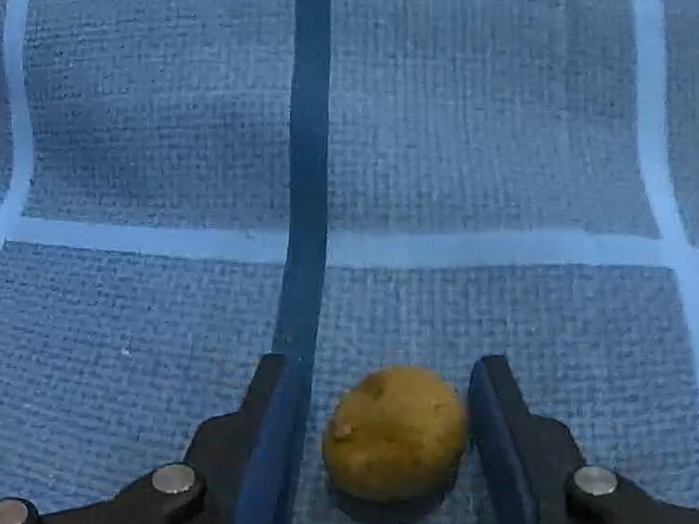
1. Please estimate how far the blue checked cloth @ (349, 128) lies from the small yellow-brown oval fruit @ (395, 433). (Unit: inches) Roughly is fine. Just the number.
3
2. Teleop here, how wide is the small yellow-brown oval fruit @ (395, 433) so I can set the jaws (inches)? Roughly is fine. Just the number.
1
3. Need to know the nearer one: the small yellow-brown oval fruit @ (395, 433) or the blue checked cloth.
small yellow-brown oval fruit
